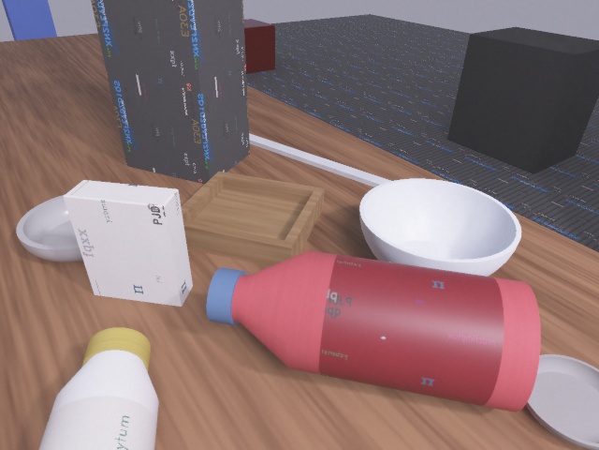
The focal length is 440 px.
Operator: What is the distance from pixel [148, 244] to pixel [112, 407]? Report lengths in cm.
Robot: Around 10.2 centimetres
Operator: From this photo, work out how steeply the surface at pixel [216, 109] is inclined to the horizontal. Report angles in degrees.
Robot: Around 90 degrees
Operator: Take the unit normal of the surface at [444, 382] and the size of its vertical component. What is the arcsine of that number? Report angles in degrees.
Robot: Around 0 degrees
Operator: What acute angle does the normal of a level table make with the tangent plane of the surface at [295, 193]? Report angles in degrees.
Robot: Around 1 degree
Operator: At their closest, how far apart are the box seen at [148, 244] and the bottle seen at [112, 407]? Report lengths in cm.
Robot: Around 5.0 centimetres
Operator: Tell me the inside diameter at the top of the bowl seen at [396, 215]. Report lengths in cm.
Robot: Around 9.9 centimetres
